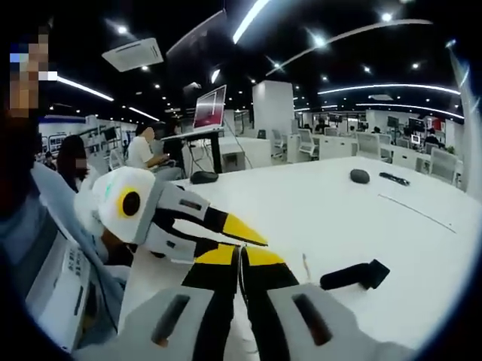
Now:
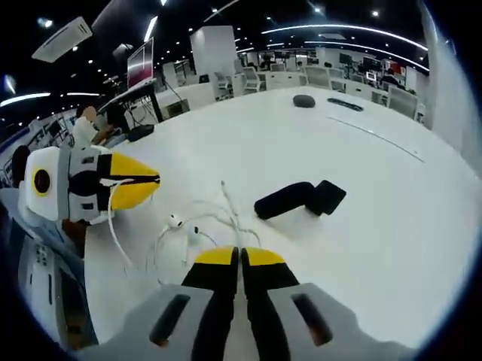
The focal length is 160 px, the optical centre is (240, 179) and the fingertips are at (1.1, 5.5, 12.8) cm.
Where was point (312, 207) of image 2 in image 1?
[364, 282]
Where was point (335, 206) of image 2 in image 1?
[380, 281]
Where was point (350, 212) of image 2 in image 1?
[393, 288]
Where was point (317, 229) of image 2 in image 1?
[365, 301]
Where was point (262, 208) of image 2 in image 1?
[325, 282]
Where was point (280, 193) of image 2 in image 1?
[342, 272]
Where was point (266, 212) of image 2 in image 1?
[328, 285]
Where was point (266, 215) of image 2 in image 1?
[327, 287]
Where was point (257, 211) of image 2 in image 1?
[321, 283]
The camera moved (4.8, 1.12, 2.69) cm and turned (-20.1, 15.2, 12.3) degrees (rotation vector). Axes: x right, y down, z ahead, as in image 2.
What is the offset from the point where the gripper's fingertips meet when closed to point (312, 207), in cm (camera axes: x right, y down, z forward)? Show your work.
Same point in image 1: (364, 282)
Lens distortion: too large to triangulate
Estimated depth ≈ 14.7 cm
Right of the camera ≈ 7.3 cm
Down from the camera ≈ 2.8 cm
From the fingertips = (right, down, depth) - fingertips = (7.3, 2.8, 14.7) - (1.1, 5.5, 12.8) = (6.2, -2.7, 1.9) cm
Would closing now pinch that exact spot? no
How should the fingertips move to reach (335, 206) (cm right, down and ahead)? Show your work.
Same point in image 1: (380, 281)
Lens distortion: too large to triangulate
Estimated depth ≈ 14.7 cm
Right of the camera ≈ 10.2 cm
Down from the camera ≈ 2.9 cm
From the fingertips = (right, down, depth) - fingertips = (10.2, 2.9, 14.7) - (1.1, 5.5, 12.8) = (9.1, -2.6, 1.9) cm
Would closing now pinch that exact spot? no
